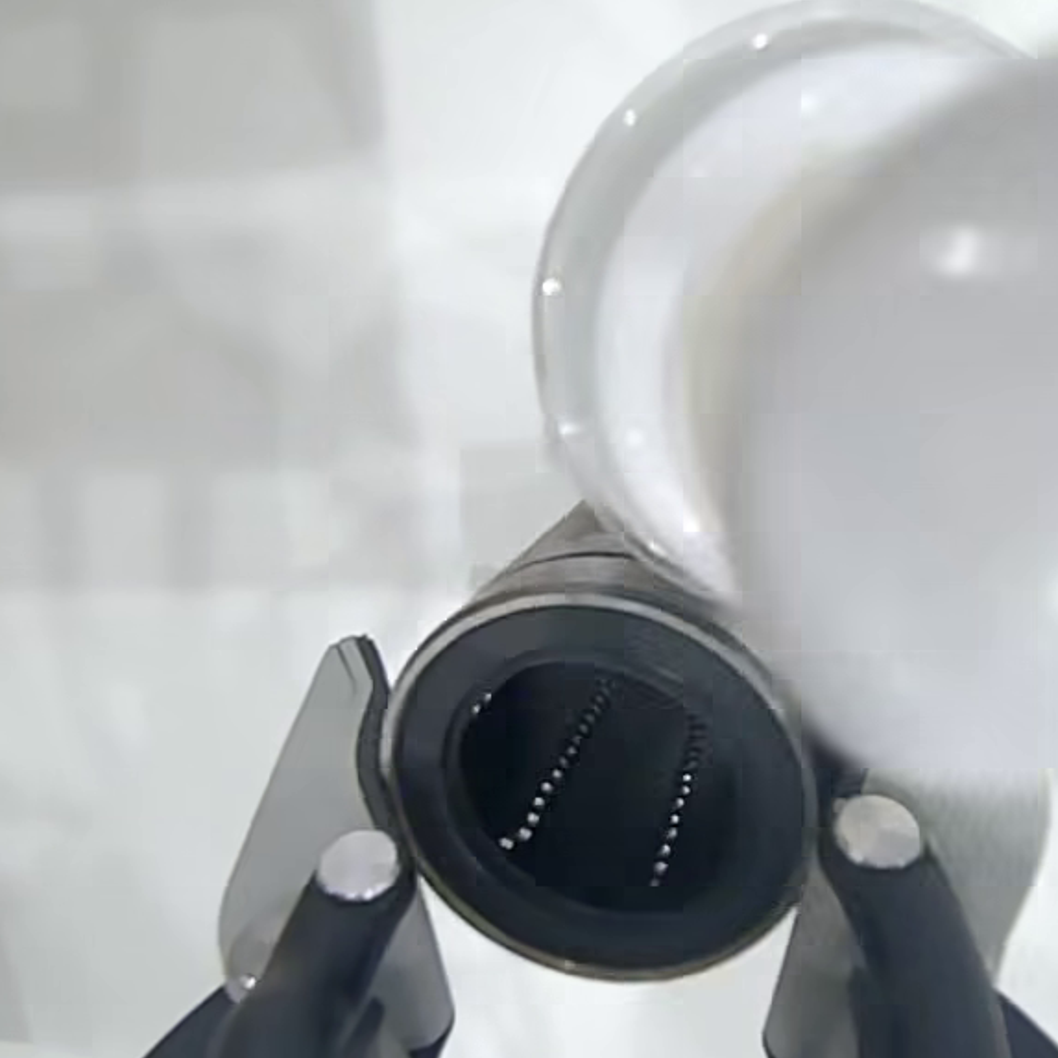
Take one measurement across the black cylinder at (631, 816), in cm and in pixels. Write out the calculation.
Real span ≈ 4.9 cm
Endpoints: (459, 614), (744, 949)
Span in the image = √((744 − 459)² + (949 − 614)²) = 440 px
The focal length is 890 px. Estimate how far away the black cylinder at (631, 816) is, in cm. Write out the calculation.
Depth = focal length × real span ÷ span in the image = 890 × 4.9 ÷ 440 = 9.9 cm
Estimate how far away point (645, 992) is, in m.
0.20
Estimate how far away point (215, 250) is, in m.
0.15
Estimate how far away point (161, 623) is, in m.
0.17
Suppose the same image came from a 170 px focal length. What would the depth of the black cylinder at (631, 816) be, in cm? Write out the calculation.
Depth = focal length × real span ÷ span in the image = 170 × 4.9 ÷ 440 = 1.9 cm
